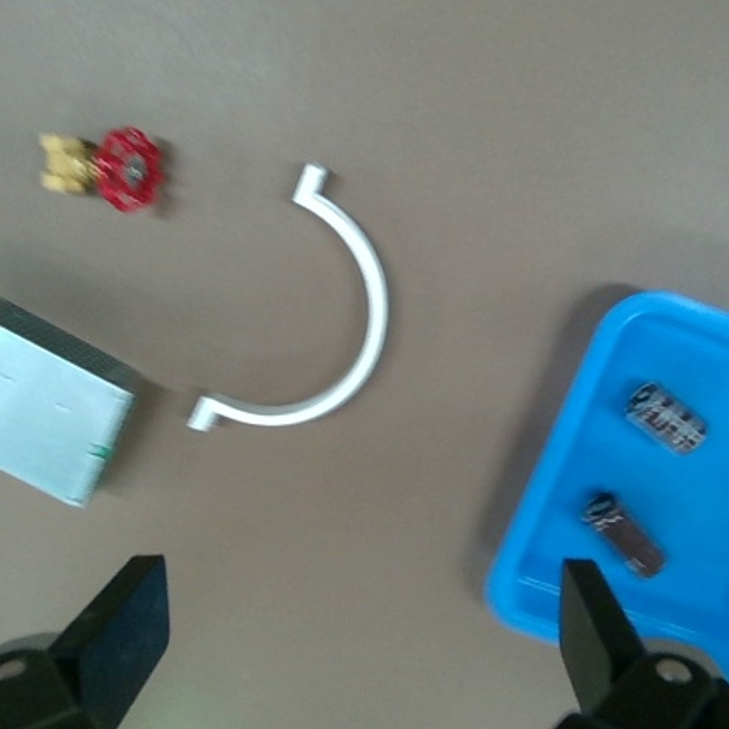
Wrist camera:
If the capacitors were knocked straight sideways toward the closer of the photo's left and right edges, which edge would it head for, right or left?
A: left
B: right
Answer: B
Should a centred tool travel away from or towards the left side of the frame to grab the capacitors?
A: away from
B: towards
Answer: A
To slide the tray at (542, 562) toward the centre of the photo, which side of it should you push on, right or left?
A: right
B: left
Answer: A
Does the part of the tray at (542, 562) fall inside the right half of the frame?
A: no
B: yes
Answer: B
